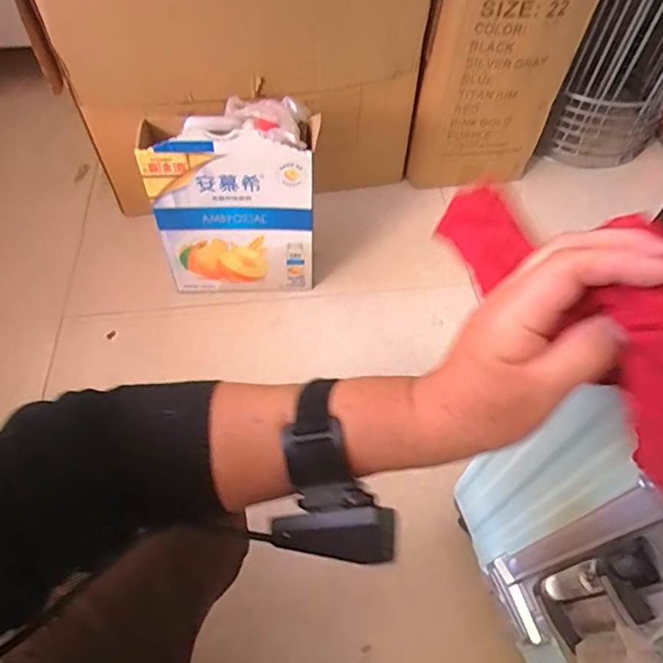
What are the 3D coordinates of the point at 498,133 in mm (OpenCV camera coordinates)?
(342, -406, 1033)

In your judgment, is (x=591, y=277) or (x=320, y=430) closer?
(x=591, y=277)

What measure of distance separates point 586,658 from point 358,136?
89.2 cm

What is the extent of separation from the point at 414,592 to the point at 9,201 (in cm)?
109.6

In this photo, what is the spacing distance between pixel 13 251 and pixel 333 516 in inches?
43.36

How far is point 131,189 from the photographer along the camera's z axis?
1040 mm

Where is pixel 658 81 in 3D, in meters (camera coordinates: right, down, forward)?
(0.678, -0.520, 1.048)

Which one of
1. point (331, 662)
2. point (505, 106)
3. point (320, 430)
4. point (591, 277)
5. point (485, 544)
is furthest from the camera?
point (505, 106)

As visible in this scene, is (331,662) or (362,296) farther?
(362,296)

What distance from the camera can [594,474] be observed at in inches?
15.32

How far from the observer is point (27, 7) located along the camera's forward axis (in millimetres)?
766

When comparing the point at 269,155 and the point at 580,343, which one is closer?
the point at 580,343

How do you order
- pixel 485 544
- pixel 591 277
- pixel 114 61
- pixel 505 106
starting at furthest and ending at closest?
pixel 505 106 → pixel 114 61 → pixel 485 544 → pixel 591 277

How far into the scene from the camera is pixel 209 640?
2.451 ft

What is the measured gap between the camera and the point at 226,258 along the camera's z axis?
3.055ft

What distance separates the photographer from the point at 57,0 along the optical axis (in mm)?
729

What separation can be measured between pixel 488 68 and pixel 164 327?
76.5 centimetres

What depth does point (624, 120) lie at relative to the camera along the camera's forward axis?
3.665 feet

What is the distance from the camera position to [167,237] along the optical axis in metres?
0.892

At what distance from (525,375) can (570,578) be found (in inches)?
11.98

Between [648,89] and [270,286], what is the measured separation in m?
0.893

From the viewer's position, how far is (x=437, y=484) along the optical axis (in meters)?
0.806

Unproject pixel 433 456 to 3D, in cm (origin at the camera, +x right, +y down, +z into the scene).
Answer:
(5.3, 6.5, 27.8)
